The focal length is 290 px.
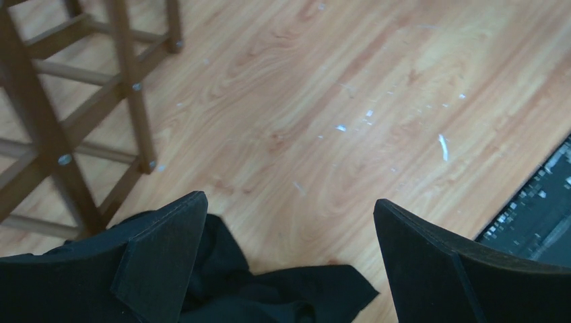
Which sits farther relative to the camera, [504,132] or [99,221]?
[504,132]

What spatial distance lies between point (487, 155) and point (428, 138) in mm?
82

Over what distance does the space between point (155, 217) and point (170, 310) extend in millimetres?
36

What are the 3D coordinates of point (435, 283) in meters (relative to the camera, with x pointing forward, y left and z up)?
(0.084, -0.043, -0.035)

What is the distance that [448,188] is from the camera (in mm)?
376

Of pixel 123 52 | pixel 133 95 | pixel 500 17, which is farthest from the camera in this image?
pixel 500 17

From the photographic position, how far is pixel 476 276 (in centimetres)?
6.6

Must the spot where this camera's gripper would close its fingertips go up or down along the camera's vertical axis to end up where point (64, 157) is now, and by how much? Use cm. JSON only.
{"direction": "up", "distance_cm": 2.3}

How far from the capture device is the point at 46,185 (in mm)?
359

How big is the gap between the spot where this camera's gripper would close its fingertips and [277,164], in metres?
0.222

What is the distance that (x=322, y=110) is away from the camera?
1.223 feet

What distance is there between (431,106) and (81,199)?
0.397 meters

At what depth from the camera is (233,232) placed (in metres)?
0.366

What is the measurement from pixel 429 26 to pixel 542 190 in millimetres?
262

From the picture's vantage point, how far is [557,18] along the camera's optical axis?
38.5 centimetres

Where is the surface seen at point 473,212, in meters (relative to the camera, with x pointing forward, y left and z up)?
(0.376, -0.239, -0.063)

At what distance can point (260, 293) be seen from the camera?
0.977 feet

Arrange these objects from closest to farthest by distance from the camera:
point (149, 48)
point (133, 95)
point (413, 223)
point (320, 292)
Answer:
point (413, 223)
point (133, 95)
point (149, 48)
point (320, 292)

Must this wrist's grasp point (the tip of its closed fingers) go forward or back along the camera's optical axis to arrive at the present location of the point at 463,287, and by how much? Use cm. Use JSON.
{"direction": "back", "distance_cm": 7.9}

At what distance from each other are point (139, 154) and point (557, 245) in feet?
1.758

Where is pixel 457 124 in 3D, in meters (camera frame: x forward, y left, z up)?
(0.378, -0.219, 0.053)

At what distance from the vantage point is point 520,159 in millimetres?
380

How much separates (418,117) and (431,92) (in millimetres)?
37

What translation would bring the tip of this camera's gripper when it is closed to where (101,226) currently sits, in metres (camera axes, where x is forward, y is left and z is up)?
(0.120, 0.176, -0.039)

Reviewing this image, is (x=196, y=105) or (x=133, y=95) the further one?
(x=196, y=105)

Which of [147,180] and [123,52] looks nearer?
[123,52]

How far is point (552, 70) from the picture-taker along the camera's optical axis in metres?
0.384
